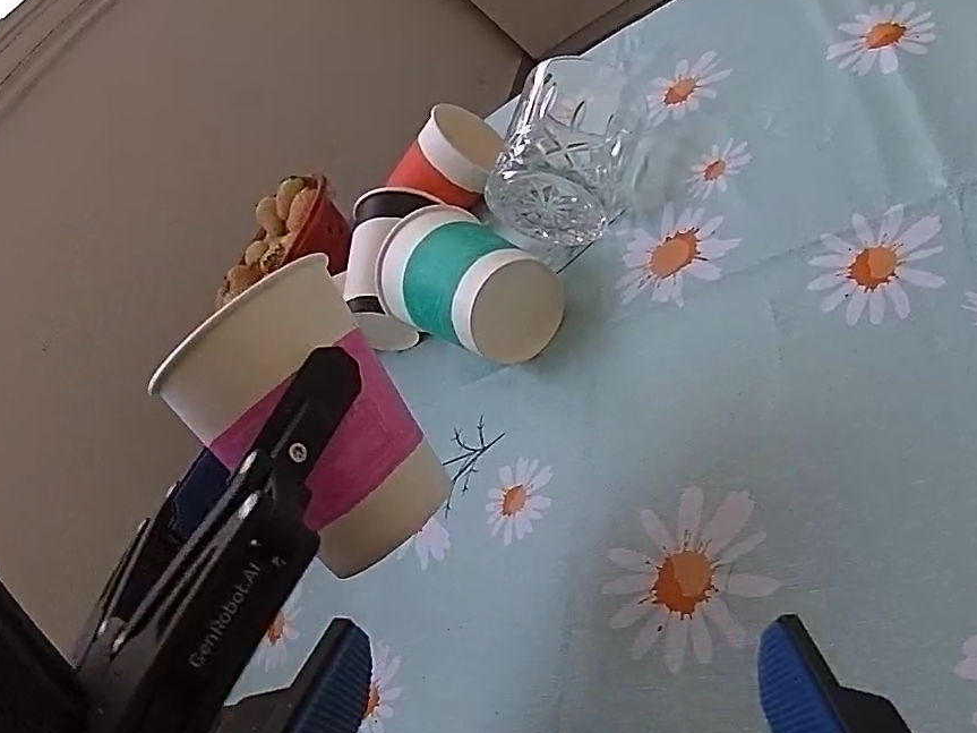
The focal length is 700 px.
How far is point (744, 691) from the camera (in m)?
0.202
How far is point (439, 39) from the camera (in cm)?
138.2
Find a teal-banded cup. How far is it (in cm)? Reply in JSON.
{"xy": [451, 274], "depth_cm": 32.5}
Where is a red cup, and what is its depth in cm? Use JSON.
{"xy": [456, 146], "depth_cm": 42.4}
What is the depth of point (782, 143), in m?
0.293
